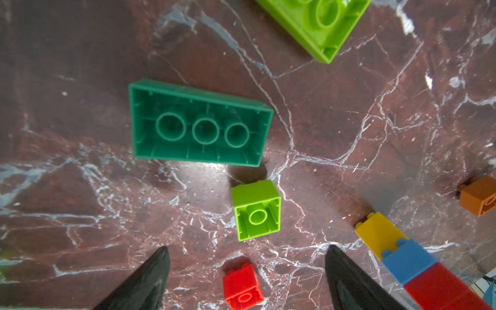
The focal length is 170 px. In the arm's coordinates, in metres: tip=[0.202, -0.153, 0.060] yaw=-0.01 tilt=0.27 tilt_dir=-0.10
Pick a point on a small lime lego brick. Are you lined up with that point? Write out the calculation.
Small lime lego brick: at (255, 197)
Where the gripper would land: (238, 218)
Offset right in the picture ~ 0.014 m
Offset up in the picture ~ 0.011 m
Picture right, in the arm's axes = (cos(yaw), sin(yaw)) = (cos(-0.01), sin(-0.01)) = (1.000, -0.010)
Picture up, in the arm's axes = (-sin(yaw), cos(yaw)) = (0.010, 1.000)
Move = offset right * picture right + offset up * picture up = 0.014 * (1.000, -0.010) + 0.011 * (0.010, 1.000) = (0.014, 0.011) m
Goal = tip + move = (0.202, -0.153) + (0.014, 0.011) = (0.216, -0.142) m
Distance to move = sqrt(0.014**2 + 0.011**2) = 0.018 m
Lined up (within 0.02 m)? 0.018 < 0.02, so yes
